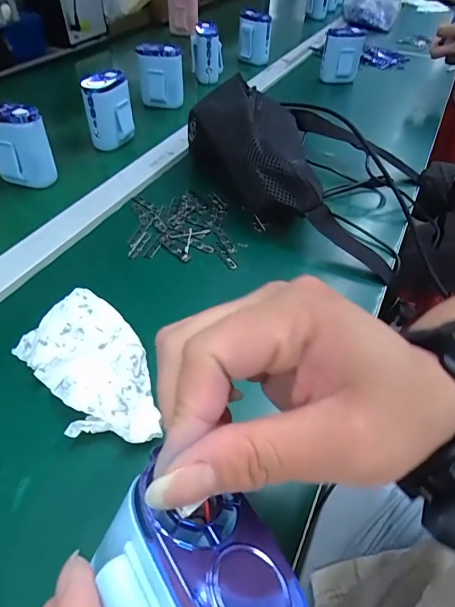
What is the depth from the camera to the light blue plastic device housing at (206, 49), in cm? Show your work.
Opposite edges: (204, 20), (208, 85)
Physical size across the view ≈ 11.9 cm
Size in the image = √((208 - 204)² + (85 - 20)²) = 65 px
Focal length ≈ 400 px
Depth = focal length × physical size / size in the image = 400 × 11.9 / 65 = 73.2 cm
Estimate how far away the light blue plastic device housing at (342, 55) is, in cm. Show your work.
Opposite edges: (347, 26), (336, 84)
Physical size across the view ≈ 10.8 cm
Size in the image = √((347 - 336)² + (84 - 26)²) = 59 px
Depth = focal length × physical size / size in the image = 400 × 10.8 / 59 = 73.2 cm
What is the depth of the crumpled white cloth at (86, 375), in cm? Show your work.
Opposite edges: (54, 304), (144, 443)
Physical size across the view ≈ 12.2 cm
Size in the image = √((144 - 54)² + (443 - 304)²) = 166 px
Depth = focal length × physical size / size in the image = 400 × 12.2 / 166 = 29.4 cm
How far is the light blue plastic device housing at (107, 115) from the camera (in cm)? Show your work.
Opposite edges: (100, 72), (116, 149)
Physical size across the view ≈ 10.7 cm
Size in the image = √((116 - 100)² + (149 - 72)²) = 79 px
Depth = focal length × physical size / size in the image = 400 × 10.7 / 79 = 54.2 cm
